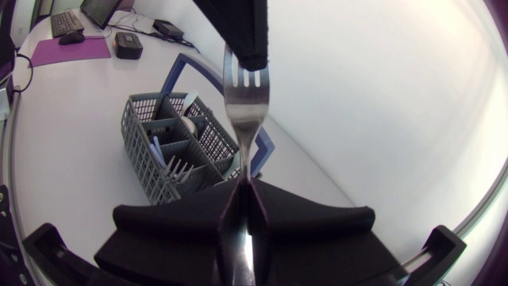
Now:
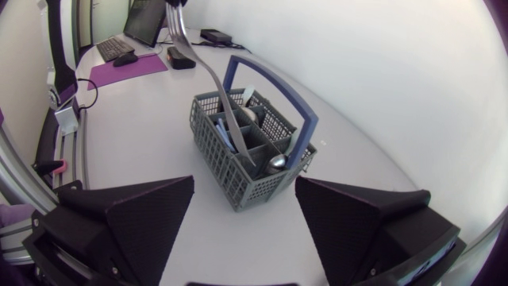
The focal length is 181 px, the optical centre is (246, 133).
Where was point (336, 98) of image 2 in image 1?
[279, 113]
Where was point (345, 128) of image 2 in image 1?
[286, 144]
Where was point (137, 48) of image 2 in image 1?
[87, 28]
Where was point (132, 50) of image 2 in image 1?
[81, 28]
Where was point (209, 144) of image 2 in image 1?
[140, 157]
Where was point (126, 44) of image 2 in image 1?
[78, 21]
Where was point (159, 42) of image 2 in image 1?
[110, 25]
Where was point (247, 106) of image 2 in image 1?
[186, 113]
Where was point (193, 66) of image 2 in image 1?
[137, 57]
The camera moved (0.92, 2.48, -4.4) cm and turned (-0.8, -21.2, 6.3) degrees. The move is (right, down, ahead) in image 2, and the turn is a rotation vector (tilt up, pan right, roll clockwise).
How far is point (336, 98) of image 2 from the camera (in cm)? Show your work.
Match in image 1: (279, 113)
Lens distortion: too large to triangulate
Estimated depth ~ 72.4 cm
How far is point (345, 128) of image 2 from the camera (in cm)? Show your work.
Match in image 1: (286, 144)
Lens distortion: too large to triangulate
Estimated depth ~ 63.3 cm
